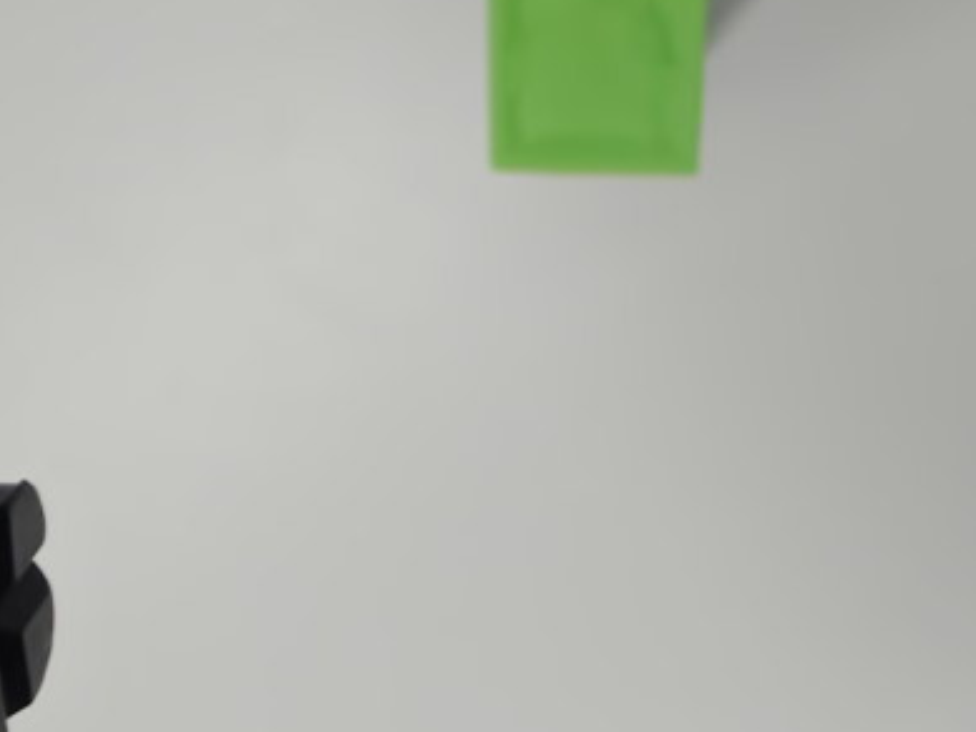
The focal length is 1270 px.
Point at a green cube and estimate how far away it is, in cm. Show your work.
Pixel: (599, 13)
Opposite edges: (491, 51), (703, 51)
Size in pixels = 703 − 491 = 212 px
Actual size ≈ 5.2 cm
Depth = focal length × actual size ÷ size in pixels = 1270 × 5.2 ÷ 212 = 31.2 cm
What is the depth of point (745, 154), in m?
0.427
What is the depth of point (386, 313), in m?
0.446
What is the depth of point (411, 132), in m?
0.427
